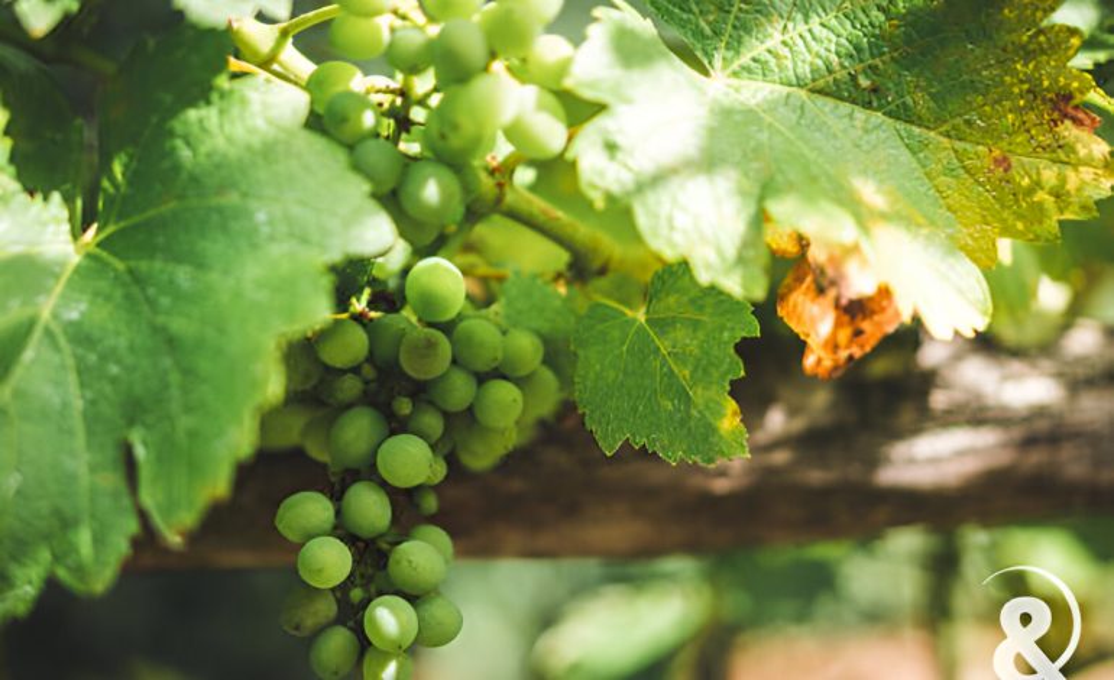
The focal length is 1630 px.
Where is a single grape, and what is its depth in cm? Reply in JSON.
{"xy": [538, 125], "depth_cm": 31.4}
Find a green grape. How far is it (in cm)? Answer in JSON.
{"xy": [457, 130], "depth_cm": 30.9}
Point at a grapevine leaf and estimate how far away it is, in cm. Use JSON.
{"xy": [664, 371], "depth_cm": 35.5}
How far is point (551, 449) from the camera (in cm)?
44.4
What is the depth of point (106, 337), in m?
0.295
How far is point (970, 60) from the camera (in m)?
0.351
